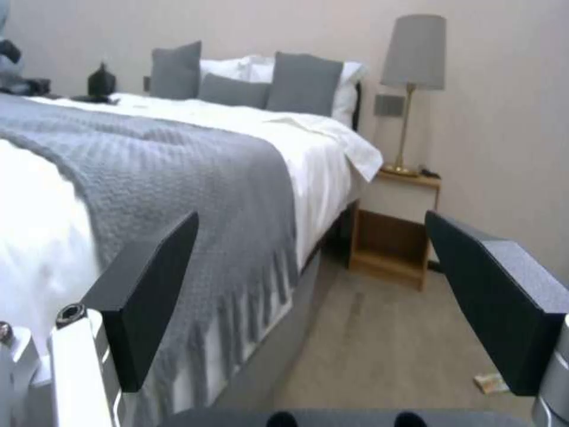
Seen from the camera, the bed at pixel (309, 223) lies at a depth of 29 inches.
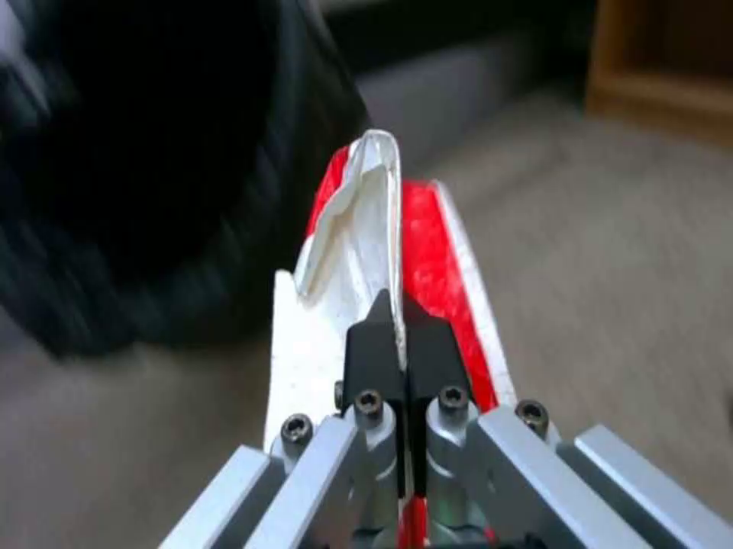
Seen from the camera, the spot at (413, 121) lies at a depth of 30 inches.
